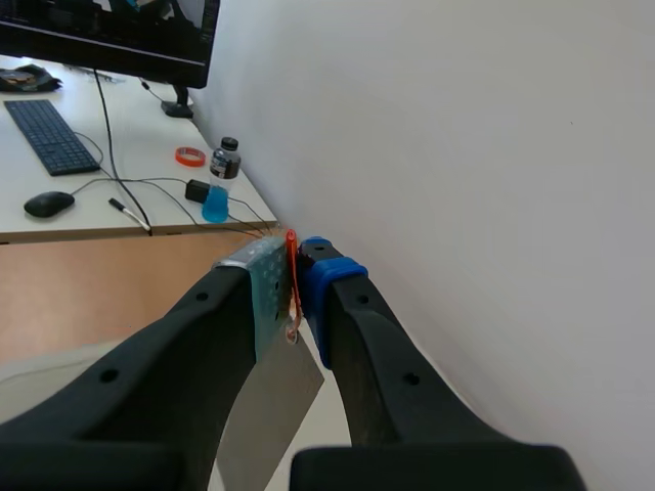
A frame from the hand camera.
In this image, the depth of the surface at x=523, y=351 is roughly 62cm.
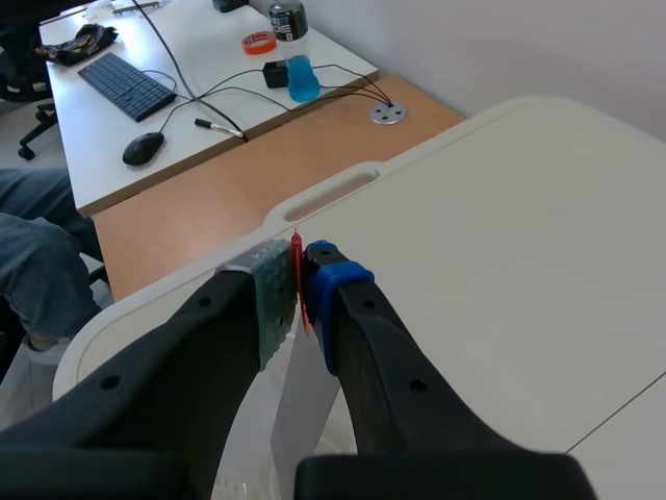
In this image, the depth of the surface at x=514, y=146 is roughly 39cm.
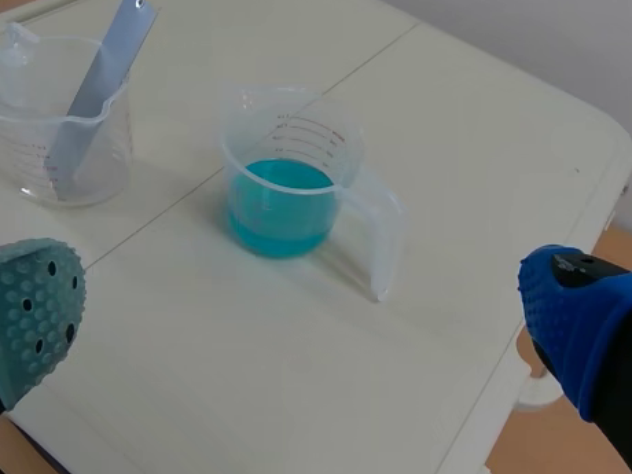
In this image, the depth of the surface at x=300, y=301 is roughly 37cm.
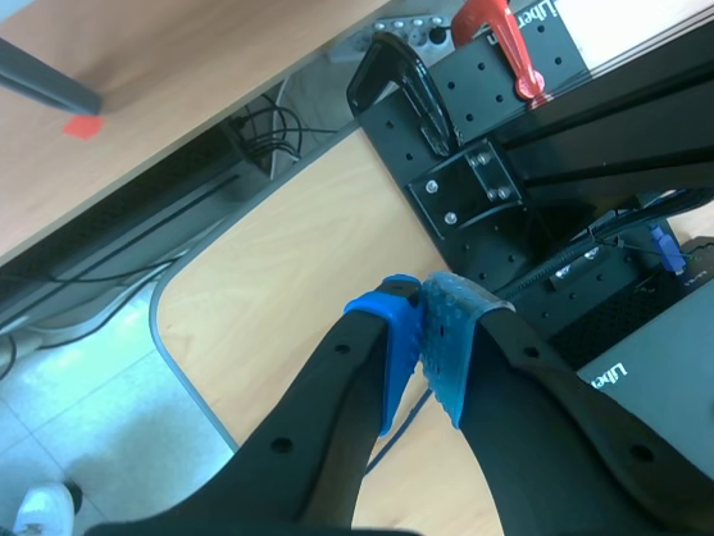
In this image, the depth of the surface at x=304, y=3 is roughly 42cm.
